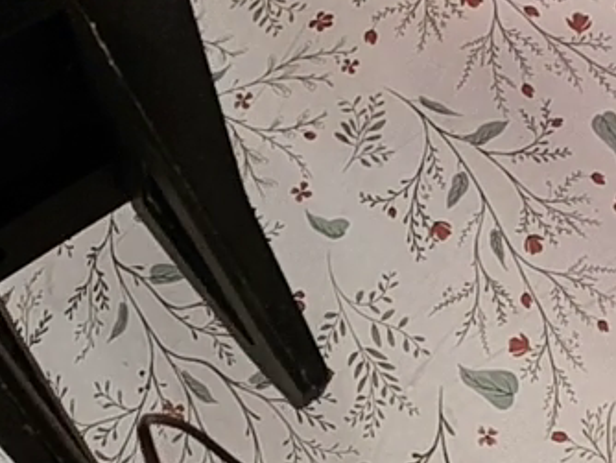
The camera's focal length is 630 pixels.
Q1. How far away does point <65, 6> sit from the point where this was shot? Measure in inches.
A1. 4.0 inches

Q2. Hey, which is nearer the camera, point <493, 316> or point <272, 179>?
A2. point <493, 316>

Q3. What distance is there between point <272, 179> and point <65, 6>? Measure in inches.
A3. 11.4 inches

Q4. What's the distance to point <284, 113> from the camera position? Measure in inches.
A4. 16.0 inches

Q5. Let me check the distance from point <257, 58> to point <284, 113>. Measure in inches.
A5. 2.1 inches

